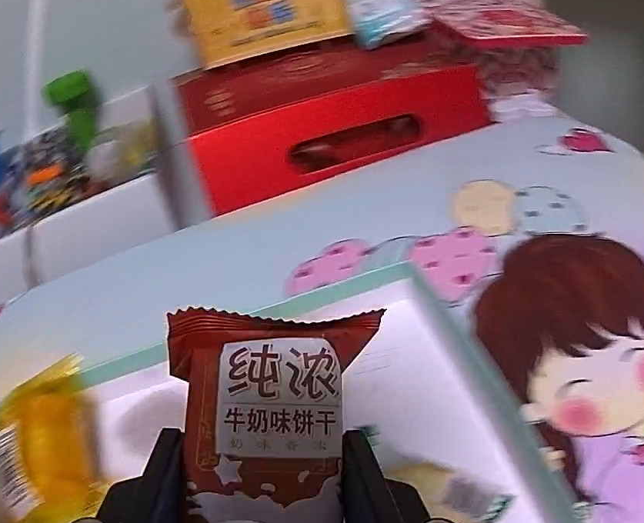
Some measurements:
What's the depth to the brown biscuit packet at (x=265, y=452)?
Approximately 104 millimeters.
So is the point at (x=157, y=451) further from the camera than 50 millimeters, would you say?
yes
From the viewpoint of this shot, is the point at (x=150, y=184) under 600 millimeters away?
yes
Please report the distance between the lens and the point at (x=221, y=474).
Roughly 100 millimeters from the viewpoint.
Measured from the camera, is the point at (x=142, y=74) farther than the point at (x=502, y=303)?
yes
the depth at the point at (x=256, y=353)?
Maybe 120 millimeters.
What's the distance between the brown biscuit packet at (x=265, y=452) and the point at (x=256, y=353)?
That's roughly 26 millimeters.
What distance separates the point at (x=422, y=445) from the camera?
227 millimeters from the camera.
